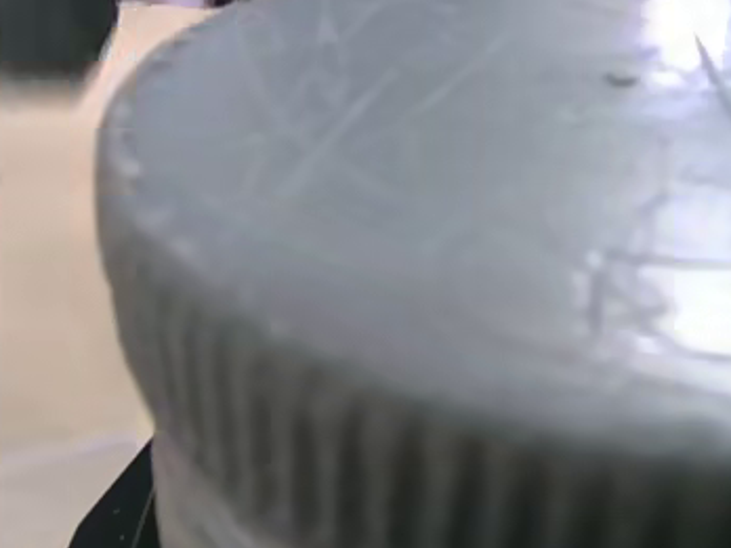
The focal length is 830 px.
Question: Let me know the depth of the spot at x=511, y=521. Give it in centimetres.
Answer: 5.6 centimetres

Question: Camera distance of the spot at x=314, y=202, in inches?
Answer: 2.7 inches

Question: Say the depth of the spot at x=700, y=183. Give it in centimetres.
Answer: 7.0 centimetres

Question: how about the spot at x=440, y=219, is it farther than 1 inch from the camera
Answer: yes

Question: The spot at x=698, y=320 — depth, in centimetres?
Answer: 5.7 centimetres

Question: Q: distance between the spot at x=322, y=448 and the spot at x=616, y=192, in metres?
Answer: 0.032 metres

